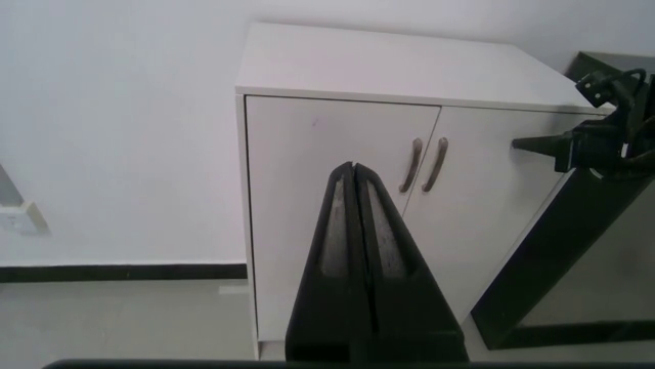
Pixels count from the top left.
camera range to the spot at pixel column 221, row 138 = 70.3 cm.
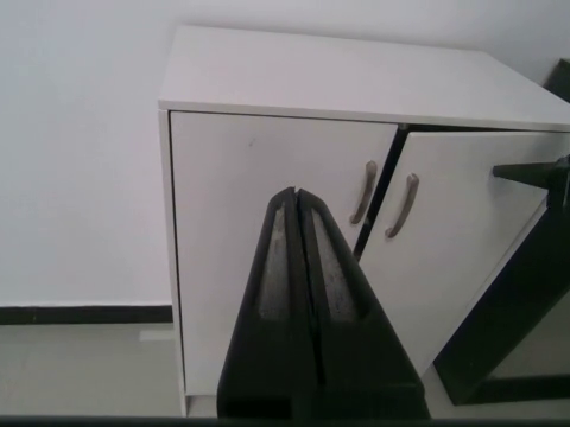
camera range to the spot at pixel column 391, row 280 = 57.5 cm.
